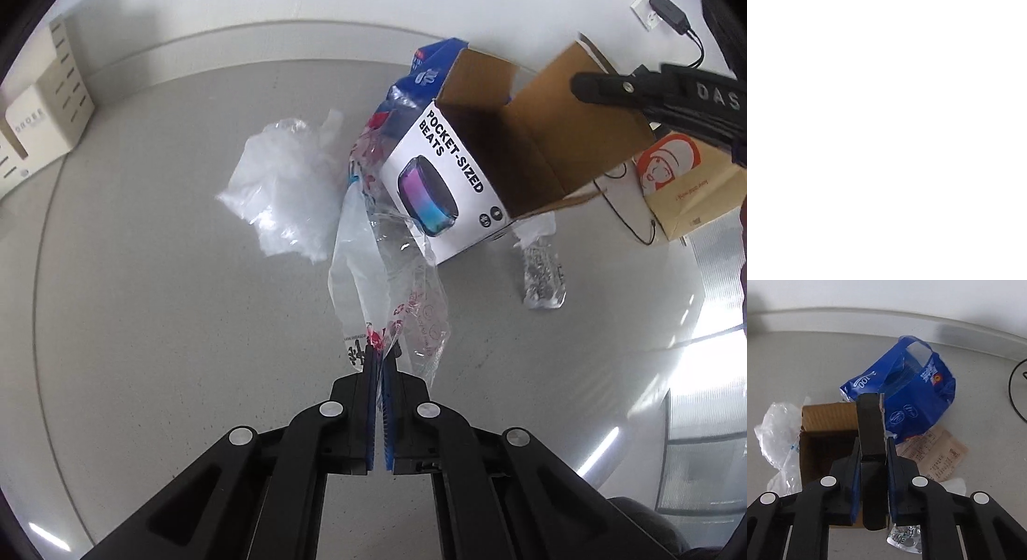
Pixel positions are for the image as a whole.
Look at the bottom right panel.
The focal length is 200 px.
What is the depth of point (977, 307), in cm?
24.0
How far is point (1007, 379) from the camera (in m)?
0.277
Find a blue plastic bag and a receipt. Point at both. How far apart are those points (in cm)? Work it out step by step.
Blue plastic bag: at (903, 386), depth ≈ 19.8 cm
Receipt: at (936, 455), depth ≈ 23.2 cm
Offset in the image plane ≈ 9.5 cm
Depth offset = 23.2 - 19.8 = 3.4 cm
Straight-line distance = sqrt(offset in the image plane^2 + depth offset^2) = sqrt(9.5^2 + 3.4^2) = 10.1 cm
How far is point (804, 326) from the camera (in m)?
0.339
